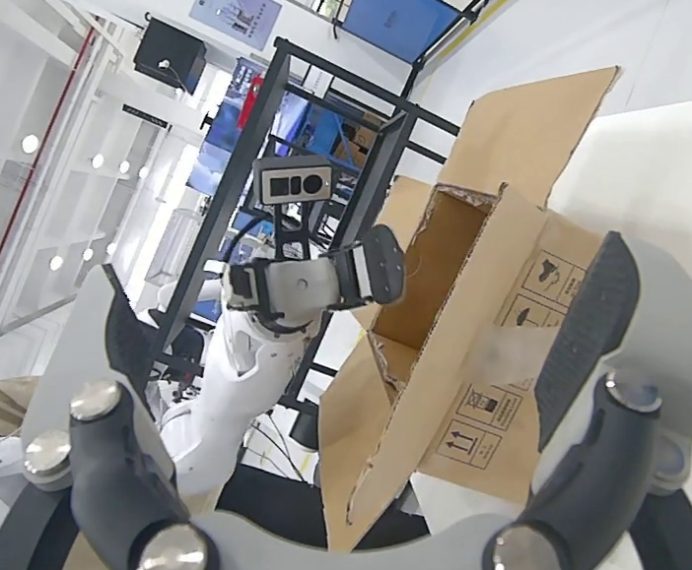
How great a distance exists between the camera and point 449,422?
37.8cm

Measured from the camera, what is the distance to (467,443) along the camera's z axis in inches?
15.05

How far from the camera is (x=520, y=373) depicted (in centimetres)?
36.7

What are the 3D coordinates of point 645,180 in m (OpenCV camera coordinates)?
(0.319, -0.104, 0.486)

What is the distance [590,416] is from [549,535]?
18mm

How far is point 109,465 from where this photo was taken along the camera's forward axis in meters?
0.080

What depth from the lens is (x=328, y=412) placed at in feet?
2.047

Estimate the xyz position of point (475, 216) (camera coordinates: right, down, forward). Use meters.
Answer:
(0.173, -0.085, 0.648)

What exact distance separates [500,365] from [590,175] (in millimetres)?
350

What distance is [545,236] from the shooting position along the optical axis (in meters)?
0.349

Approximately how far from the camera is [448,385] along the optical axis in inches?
14.56

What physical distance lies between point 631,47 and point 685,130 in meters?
1.489

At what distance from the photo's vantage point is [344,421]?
568 millimetres

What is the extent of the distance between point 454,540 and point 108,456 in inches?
2.12

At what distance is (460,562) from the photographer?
0.067 meters

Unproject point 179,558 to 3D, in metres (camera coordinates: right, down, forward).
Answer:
(-0.021, 0.035, 0.066)
